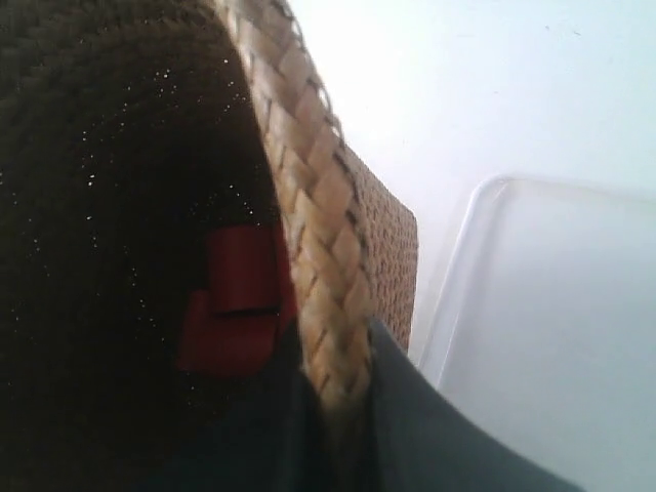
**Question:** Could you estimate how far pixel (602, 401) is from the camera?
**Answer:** Approximately 0.327 meters.

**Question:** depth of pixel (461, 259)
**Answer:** Estimated at 0.390 meters.

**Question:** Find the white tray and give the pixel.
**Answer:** (554, 337)

